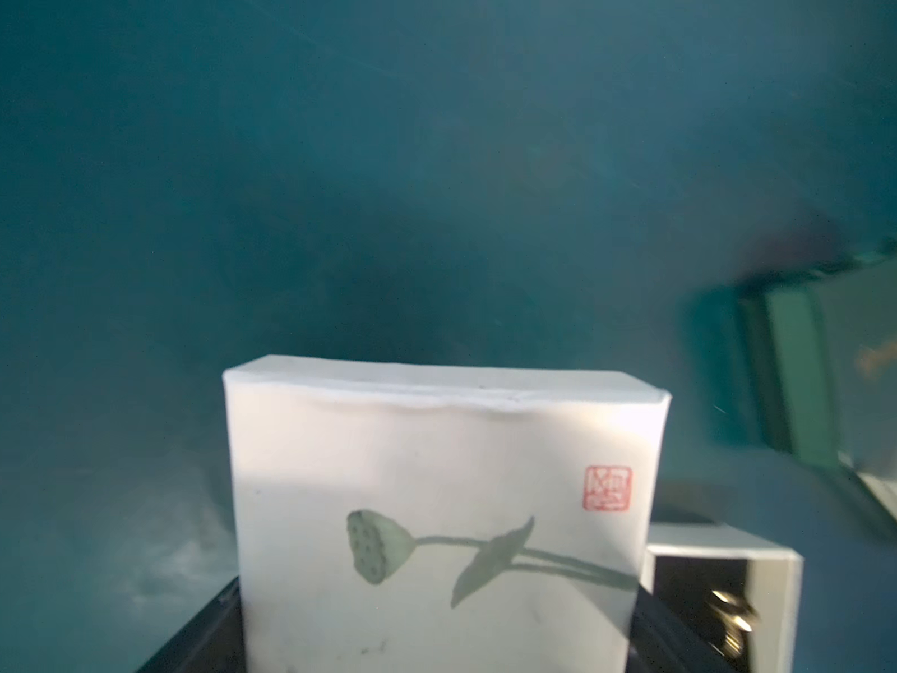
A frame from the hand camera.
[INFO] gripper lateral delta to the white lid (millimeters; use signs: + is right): 3
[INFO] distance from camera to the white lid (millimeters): 68
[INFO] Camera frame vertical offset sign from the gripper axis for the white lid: up
